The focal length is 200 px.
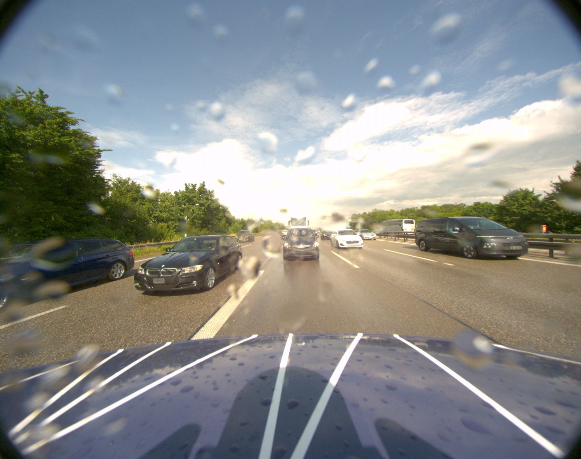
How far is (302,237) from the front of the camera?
12461 millimetres

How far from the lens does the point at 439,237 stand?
10826 millimetres

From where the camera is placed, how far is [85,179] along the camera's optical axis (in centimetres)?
1250

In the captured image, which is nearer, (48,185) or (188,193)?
(48,185)

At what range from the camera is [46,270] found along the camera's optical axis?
191 inches

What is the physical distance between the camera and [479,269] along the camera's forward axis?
741 cm

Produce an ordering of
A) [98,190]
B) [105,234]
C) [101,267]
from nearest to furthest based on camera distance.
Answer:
[101,267], [98,190], [105,234]

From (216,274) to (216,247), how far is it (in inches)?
54.3

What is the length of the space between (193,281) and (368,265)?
681 centimetres

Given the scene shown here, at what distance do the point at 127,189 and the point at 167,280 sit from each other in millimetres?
26788

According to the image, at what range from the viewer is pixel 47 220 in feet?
37.3

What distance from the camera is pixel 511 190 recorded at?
116ft

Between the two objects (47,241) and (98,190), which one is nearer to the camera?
(47,241)

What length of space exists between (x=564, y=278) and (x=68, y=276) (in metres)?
13.8

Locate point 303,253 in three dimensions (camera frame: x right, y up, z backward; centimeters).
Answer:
(60, -105, -1006)

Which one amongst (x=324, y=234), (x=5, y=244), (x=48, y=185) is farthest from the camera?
(x=324, y=234)

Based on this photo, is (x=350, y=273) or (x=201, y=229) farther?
(x=201, y=229)

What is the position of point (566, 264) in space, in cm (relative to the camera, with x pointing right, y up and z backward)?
(1064, -128, -791)

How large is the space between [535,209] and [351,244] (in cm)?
3279

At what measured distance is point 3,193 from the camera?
968cm

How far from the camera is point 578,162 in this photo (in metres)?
28.5

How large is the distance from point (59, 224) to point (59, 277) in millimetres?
10363

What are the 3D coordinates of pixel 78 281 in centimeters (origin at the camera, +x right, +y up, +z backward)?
(-574, -134, -549)
